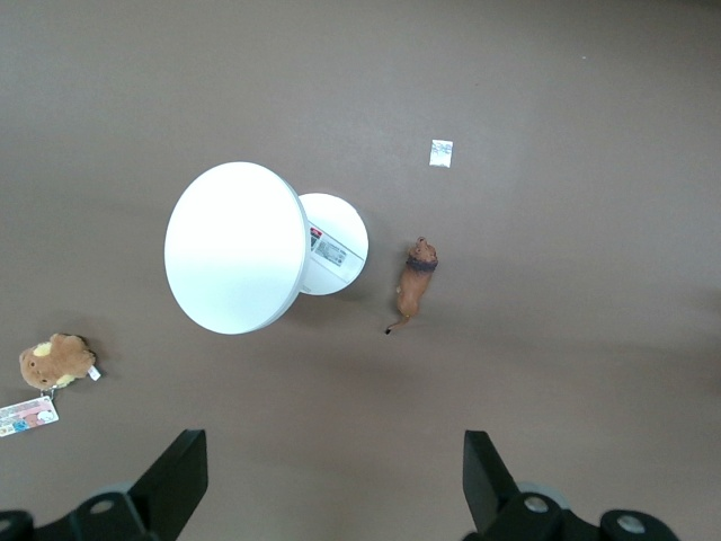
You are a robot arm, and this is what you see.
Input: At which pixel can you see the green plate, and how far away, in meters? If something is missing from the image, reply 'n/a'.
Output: n/a
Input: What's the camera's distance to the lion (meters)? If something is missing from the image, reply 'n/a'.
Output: The depth is 0.49 m.
